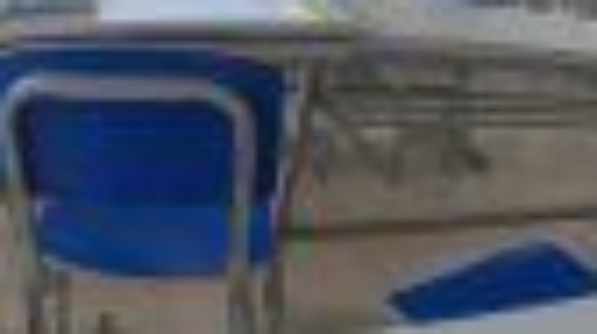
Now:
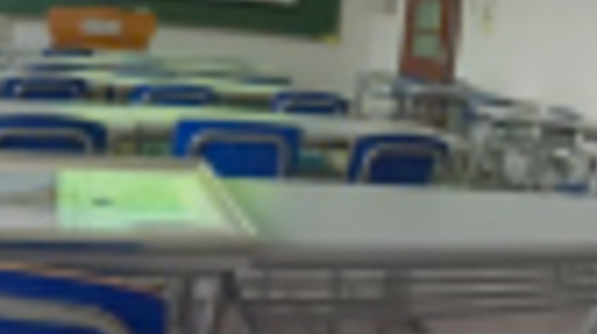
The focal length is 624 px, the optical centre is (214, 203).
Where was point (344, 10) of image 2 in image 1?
out of view
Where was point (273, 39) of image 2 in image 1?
out of view
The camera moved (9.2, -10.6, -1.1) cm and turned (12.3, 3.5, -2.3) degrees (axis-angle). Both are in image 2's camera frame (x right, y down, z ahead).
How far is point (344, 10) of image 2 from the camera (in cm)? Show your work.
Match in image 1: out of view, so can't triangulate
Depth ≈ 698.4 cm
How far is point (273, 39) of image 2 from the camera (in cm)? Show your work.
Match in image 1: out of view, so can't triangulate
Depth ≈ 689.3 cm
